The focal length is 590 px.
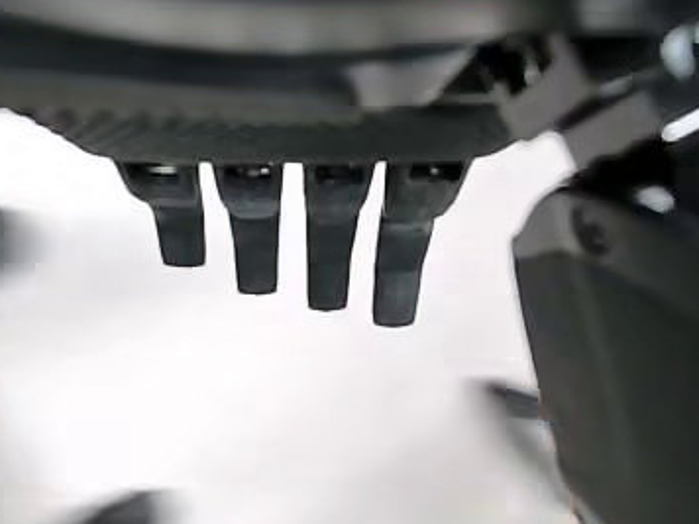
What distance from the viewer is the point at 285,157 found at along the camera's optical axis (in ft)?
0.27

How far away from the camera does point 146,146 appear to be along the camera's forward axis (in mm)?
79

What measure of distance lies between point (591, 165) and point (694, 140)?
0.01 m

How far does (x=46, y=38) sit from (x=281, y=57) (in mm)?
20

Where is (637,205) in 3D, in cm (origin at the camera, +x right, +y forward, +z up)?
(3.1, 7.1, 0.6)

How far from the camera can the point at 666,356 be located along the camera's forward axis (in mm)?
73

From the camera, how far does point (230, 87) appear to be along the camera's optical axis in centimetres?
5.8

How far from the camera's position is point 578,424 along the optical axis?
8.9 centimetres

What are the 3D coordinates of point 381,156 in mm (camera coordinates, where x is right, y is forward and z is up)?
(4, 85, 14)

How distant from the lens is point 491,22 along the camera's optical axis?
0.183ft

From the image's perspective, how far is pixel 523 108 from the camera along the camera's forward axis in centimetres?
7.3

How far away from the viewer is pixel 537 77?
0.235 feet

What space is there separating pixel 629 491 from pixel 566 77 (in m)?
0.06

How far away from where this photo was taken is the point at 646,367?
75 mm

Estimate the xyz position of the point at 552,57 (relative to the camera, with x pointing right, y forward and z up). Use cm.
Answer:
(2.1, 6.9, 2.1)

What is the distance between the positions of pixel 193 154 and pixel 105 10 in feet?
0.11

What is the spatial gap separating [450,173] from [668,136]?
5.4 cm
